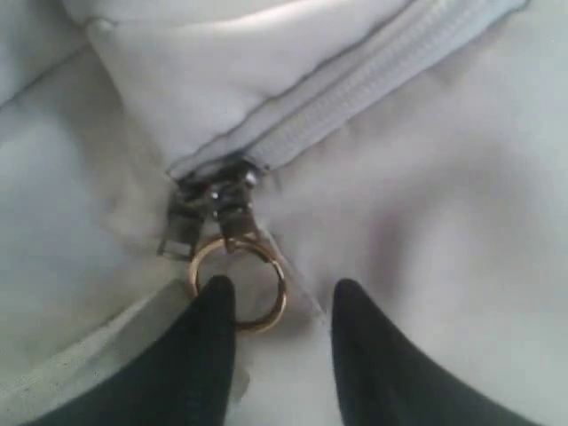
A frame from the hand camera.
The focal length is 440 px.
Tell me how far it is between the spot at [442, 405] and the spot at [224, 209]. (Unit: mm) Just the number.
83
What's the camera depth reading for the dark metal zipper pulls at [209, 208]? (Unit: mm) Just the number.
135
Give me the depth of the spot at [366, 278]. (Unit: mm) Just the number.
136
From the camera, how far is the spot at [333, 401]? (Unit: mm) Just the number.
140
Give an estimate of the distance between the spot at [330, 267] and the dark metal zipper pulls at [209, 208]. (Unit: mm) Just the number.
42
